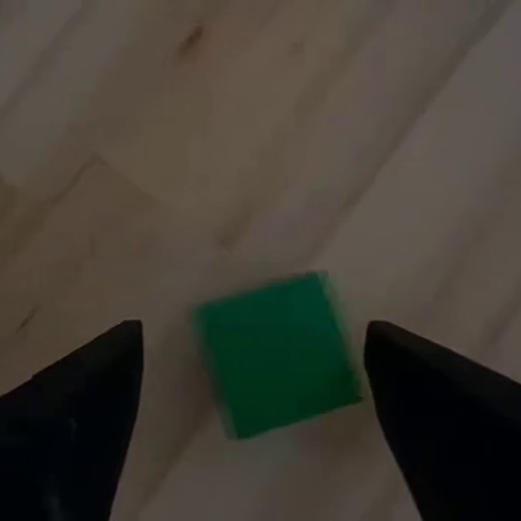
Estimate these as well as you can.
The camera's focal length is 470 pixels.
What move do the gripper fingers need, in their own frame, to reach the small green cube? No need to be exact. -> 0 cm to the right, 1 cm up and 1 cm back in the gripper frame.
